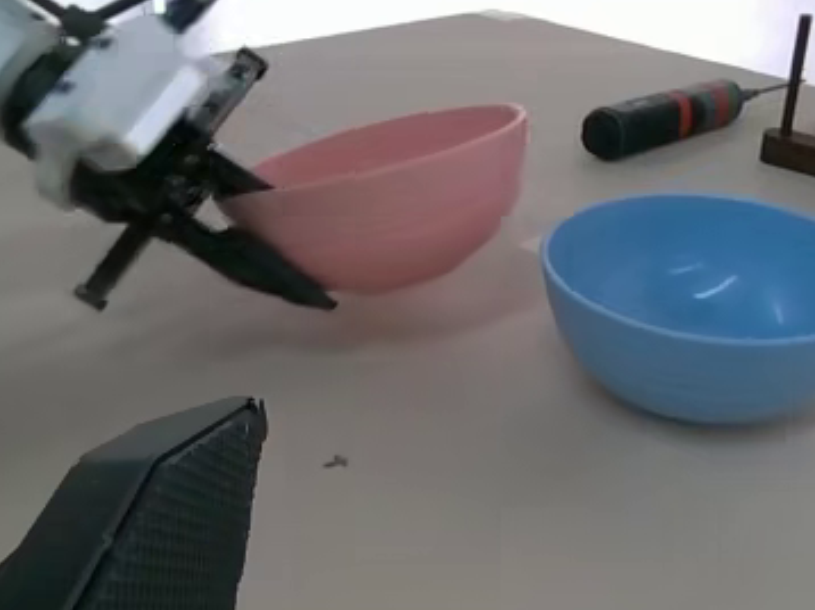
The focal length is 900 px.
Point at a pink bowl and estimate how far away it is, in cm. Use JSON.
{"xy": [381, 205], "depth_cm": 34.5}
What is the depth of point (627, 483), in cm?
30.8
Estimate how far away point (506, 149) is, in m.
0.37
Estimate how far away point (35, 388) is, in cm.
35.2
